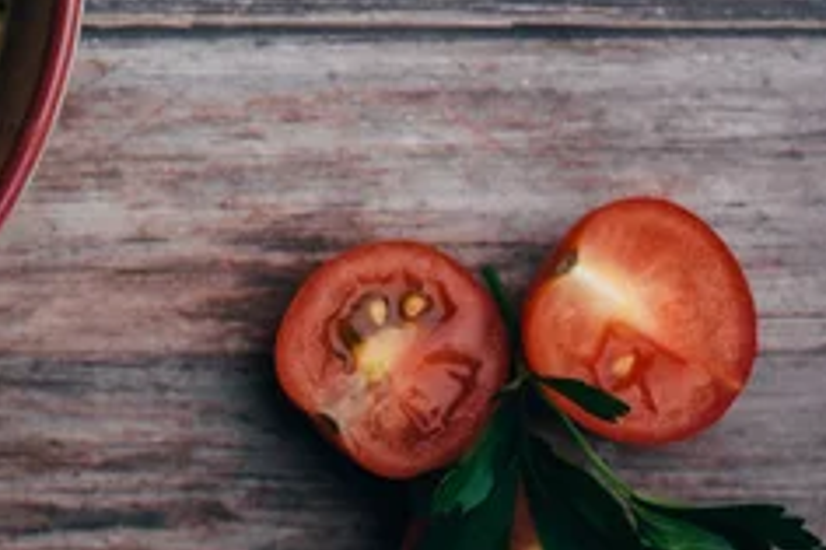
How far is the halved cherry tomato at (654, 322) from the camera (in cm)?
55.2
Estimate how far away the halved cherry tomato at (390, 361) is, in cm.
55.2
